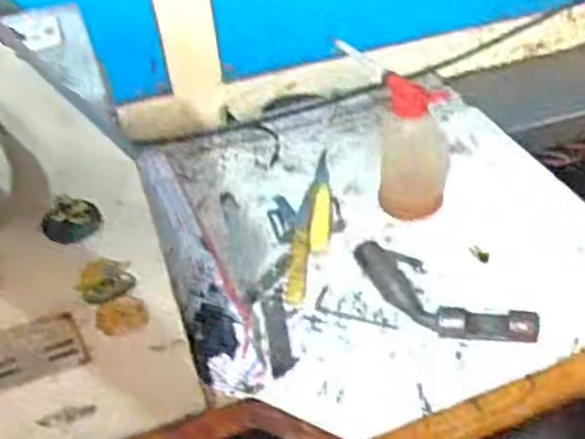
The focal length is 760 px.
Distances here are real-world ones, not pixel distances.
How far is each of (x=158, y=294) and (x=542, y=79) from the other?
65.4 cm

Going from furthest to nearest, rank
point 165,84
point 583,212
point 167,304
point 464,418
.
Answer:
point 165,84, point 583,212, point 464,418, point 167,304

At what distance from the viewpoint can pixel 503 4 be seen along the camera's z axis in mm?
1062

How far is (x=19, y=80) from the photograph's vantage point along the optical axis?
14.31 inches

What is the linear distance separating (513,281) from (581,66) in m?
0.43

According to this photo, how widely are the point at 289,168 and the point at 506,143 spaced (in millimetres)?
227

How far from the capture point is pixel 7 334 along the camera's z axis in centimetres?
45.4

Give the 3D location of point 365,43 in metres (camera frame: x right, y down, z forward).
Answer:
(0.100, -0.241, 1.040)

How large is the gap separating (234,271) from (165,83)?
0.36m

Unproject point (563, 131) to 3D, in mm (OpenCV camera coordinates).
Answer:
(343, -111, 951)

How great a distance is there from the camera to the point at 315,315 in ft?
1.99

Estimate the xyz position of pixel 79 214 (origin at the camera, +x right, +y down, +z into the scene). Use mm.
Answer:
(-115, -3, 413)

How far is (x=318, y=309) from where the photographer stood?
61.0 cm

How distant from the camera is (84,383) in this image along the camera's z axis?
0.50 m

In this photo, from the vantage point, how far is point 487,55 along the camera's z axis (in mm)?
1018

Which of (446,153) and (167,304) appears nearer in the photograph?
(167,304)

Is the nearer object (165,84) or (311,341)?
(311,341)

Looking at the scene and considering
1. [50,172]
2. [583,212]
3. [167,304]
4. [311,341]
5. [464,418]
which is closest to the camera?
[50,172]

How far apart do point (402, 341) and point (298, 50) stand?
0.52 metres

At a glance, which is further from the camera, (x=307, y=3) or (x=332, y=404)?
(x=307, y=3)

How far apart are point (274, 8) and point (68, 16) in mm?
401

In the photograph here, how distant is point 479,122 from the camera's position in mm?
806

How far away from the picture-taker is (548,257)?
64.3 centimetres
